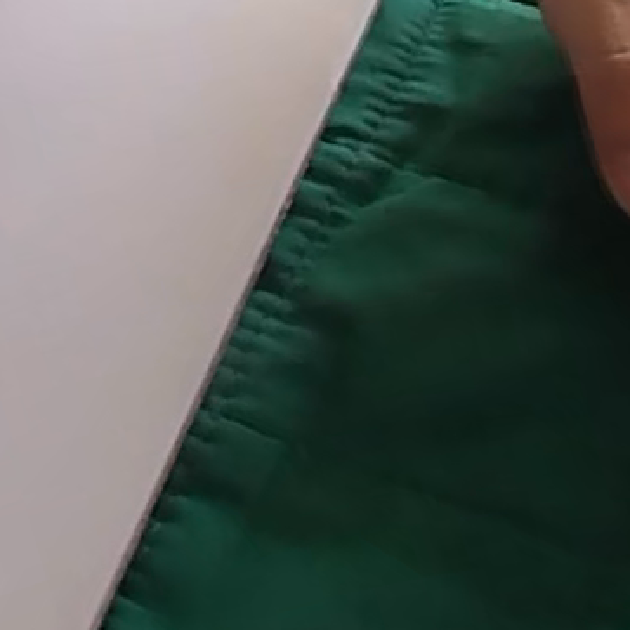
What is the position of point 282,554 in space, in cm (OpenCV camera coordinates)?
(-0.7, 5.1, 21.0)

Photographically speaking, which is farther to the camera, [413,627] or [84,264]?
[84,264]

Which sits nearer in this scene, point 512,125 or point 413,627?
point 413,627

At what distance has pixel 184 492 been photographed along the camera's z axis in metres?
0.218

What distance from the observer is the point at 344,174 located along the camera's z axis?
25.8cm

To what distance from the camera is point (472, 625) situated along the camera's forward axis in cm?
20.0

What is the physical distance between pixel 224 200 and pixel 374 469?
0.075 metres

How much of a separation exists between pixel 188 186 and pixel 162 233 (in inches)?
0.57

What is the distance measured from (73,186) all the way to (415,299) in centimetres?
8.6

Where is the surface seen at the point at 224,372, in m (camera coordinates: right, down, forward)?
(-0.021, 0.013, 0.230)

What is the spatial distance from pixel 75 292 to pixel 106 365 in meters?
0.020

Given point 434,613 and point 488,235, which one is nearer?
point 434,613

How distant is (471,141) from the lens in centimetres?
25.9

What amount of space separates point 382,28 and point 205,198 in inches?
2.99

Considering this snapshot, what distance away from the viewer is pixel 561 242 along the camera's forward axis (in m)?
0.236

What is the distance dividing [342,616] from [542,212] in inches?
4.24

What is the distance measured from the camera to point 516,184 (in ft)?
0.818

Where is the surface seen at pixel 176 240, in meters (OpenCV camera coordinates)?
(-0.033, -0.017, 0.239)

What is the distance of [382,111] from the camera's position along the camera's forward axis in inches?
10.50

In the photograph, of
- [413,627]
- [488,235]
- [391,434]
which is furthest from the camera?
[488,235]

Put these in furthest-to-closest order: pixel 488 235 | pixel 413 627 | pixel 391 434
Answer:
pixel 488 235 > pixel 391 434 > pixel 413 627

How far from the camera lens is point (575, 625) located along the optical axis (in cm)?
19.9

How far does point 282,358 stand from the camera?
0.759ft
